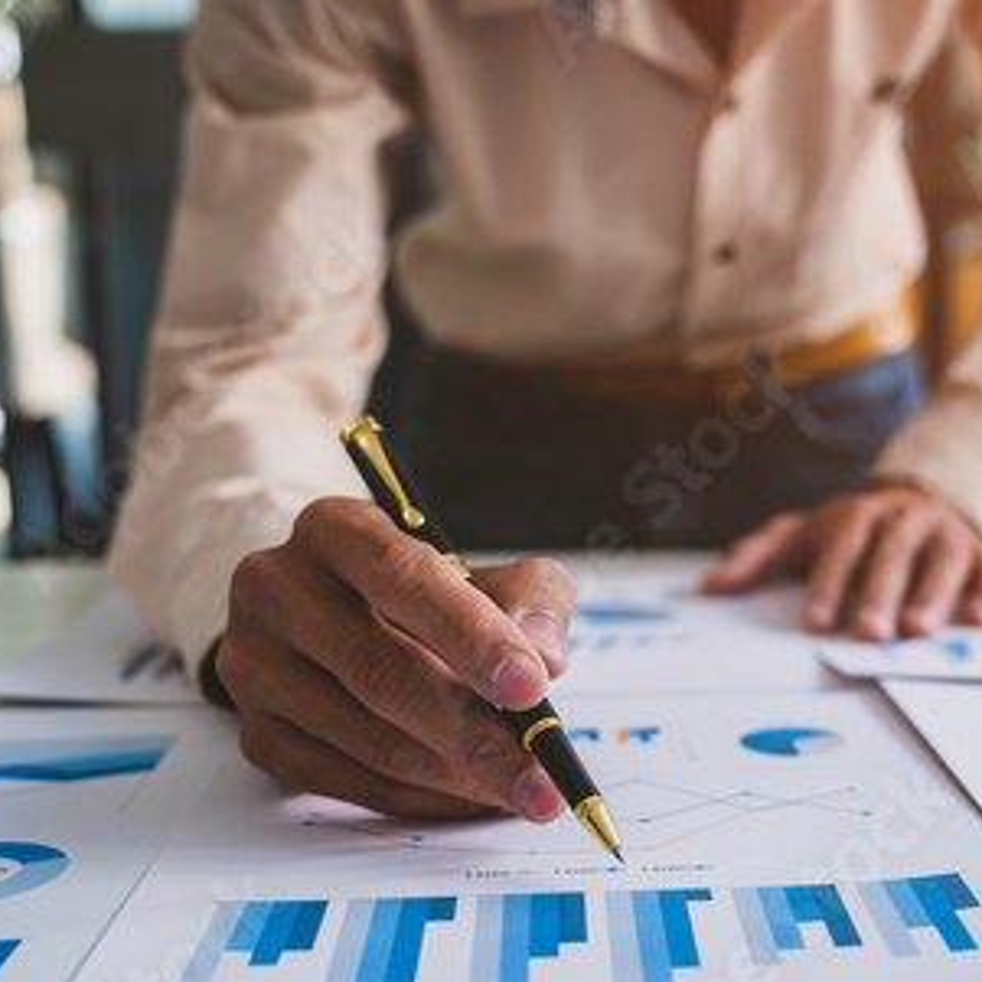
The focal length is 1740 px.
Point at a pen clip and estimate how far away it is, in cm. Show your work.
Pixel: (383, 464)
Opposite edges: (353, 422), (419, 526)
Size in the image = √((419 - 353)² + (526 - 422)²) = 123 px
True size ≈ 3.1 cm
Distance from the camera = focal length × true size / size in the image = 1740 × 3.1 / 123 = 43.9 cm
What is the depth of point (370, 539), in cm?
40.3
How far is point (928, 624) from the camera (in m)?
0.535
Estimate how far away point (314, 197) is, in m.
0.590
